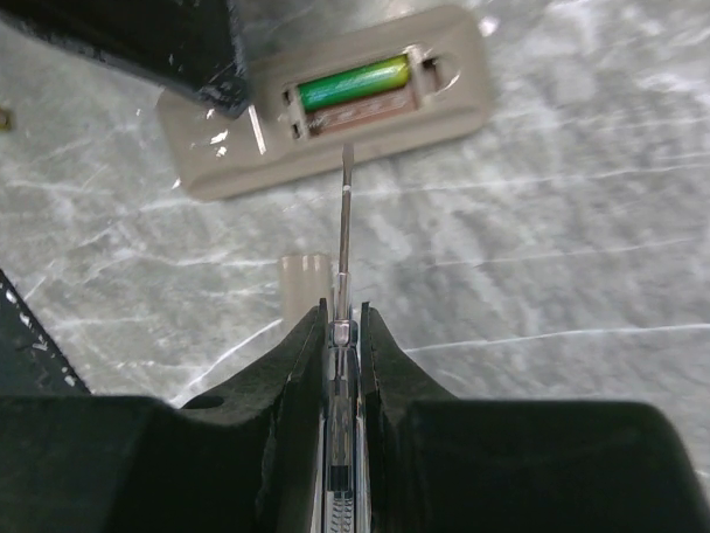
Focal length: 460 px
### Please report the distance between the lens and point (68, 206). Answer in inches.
Close to 8.6 in.

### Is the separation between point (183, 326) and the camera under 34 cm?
Yes.

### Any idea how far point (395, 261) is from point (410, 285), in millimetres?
I get 14 mm.

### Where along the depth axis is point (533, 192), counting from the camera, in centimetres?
I'd estimate 20.1 cm.

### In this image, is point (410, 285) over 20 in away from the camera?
No.

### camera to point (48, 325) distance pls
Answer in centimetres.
23.5 cm.

